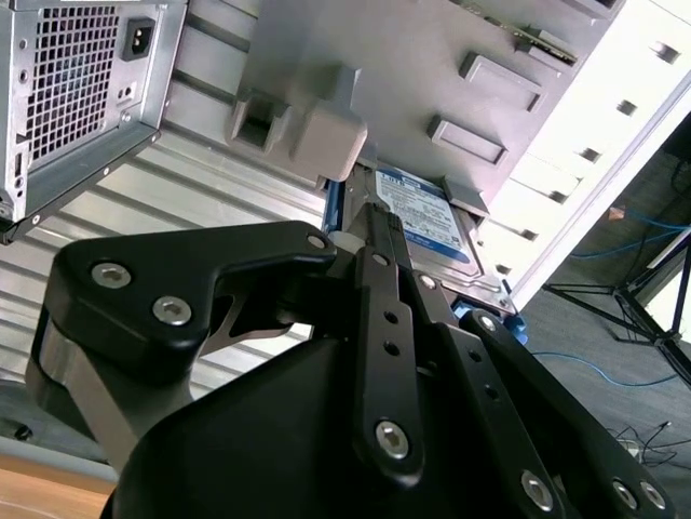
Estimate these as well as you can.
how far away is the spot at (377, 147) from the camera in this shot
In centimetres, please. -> 32.9 cm
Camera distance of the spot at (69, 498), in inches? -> 31.8 in
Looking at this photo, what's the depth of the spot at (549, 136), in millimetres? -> 327 mm
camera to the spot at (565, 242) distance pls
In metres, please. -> 0.374 m
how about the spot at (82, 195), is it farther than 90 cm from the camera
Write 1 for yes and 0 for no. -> 0
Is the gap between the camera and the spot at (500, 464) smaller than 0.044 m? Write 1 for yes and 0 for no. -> 0
